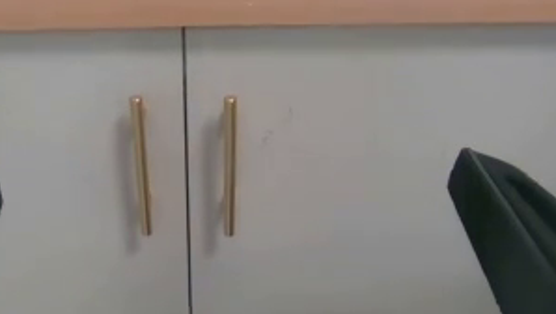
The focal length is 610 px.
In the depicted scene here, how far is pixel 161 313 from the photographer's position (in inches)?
25.39

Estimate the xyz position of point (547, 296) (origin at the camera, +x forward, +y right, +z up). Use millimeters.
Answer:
(104, 43, -23)

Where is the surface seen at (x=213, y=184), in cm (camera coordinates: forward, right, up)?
(56.4, -6.0, -2.5)

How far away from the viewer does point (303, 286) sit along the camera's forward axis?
64.4 cm

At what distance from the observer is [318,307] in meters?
0.661

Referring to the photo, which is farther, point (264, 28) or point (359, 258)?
point (359, 258)

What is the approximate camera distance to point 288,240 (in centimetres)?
60.7

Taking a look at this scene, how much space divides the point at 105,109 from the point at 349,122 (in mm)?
210

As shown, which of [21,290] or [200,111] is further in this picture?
[21,290]

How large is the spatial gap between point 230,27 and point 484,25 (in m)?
0.197

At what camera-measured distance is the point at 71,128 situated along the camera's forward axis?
1.697 ft

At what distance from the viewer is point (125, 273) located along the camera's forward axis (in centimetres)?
61.1

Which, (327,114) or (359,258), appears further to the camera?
(359,258)

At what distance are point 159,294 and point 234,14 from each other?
0.310 metres

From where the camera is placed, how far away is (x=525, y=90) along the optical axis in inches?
21.55

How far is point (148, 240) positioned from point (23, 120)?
6.61 inches

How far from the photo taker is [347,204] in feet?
1.943

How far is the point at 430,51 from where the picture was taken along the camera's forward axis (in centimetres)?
51.8

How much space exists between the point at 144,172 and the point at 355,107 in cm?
18.7

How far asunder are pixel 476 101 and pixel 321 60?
0.457ft

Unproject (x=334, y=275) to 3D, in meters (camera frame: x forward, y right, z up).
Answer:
(0.639, 0.057, -0.123)
